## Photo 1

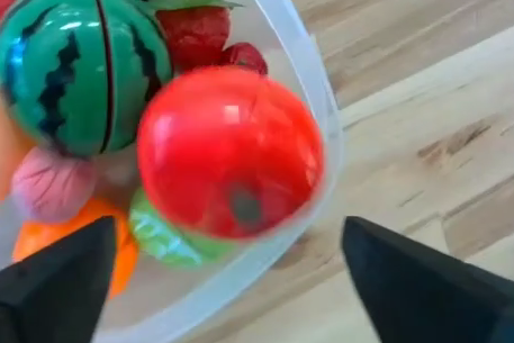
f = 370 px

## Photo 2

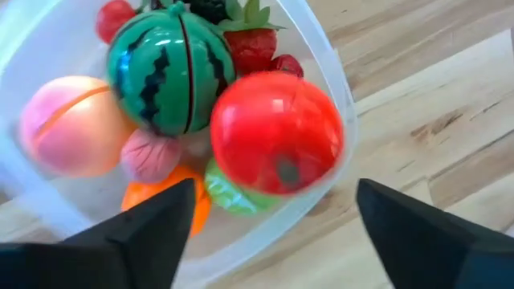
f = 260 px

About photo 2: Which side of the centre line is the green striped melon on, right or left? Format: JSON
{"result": "left"}
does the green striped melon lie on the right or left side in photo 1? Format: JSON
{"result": "left"}
